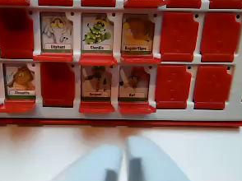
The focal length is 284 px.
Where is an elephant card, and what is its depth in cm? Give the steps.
Position in the image: (58, 33)
Edges: (56, 13), (56, 52)
Apparent size = 52 − 13 = 39 px
Physical size ≈ 2.9 cm
Distance from the camera = focal length × physical size ÷ apparent size = 284 × 2.9 ÷ 39 = 21.1 cm
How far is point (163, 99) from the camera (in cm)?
23.7
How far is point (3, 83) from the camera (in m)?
0.236
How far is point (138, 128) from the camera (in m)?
0.250
